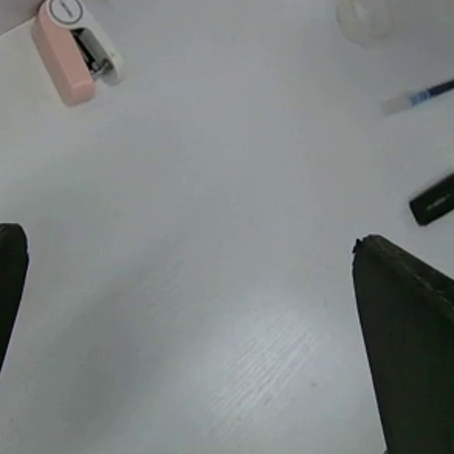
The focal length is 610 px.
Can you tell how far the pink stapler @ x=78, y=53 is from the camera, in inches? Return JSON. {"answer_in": 14.9}
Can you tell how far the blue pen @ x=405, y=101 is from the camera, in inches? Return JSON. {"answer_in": 21.4}
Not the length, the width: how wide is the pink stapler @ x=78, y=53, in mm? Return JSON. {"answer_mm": 42}
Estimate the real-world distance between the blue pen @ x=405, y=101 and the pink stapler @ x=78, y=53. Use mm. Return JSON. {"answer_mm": 304}
